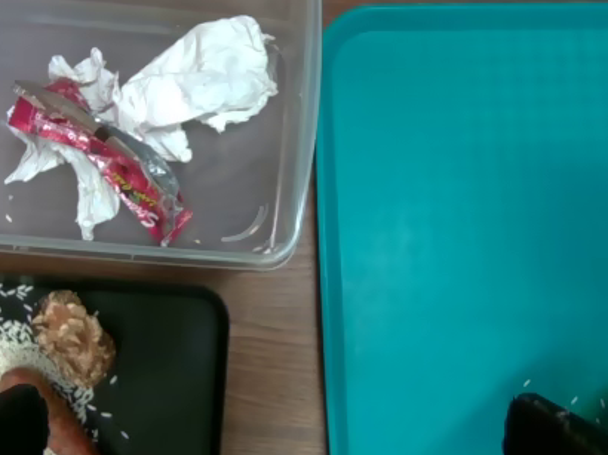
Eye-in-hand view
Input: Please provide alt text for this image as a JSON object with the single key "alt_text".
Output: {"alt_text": "Overhead view of a clear container with crumpled tissues and a red wrapper, a black tray with food-like items, and a mostly empty teal tray on a wooden surface."}
Input: so is the orange-brown stick at pixel 74,440 left of the tool tip or what
Output: Yep
Input: how much up/down does the arm need to go, in the tool frame, to face the orange-brown stick at pixel 74,440 straight on
Output: 7.3 inches down
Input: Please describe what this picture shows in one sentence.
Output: A clear plastic container holding crumpled white tissues and a torn red wrapper sits on a wooden surface beside a teal tray and a black tray bearing white rice-like grains, a lumpy brown item and an orange-brown elongated item.
Input: So is the black tray at pixel 172,375 left of the fingers, or right of them?
Output: Left
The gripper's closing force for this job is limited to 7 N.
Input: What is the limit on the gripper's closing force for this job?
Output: 7 N
